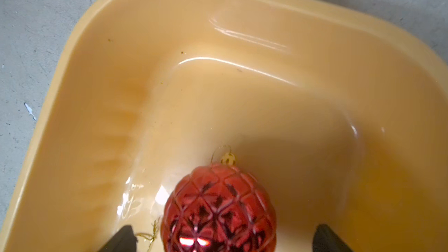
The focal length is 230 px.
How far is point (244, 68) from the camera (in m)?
0.15
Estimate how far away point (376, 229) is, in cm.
10.6
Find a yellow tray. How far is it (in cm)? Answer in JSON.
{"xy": [201, 63], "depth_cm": 15.5}
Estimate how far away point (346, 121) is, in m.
0.13
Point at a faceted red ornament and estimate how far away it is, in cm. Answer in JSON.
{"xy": [219, 217], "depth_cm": 9.7}
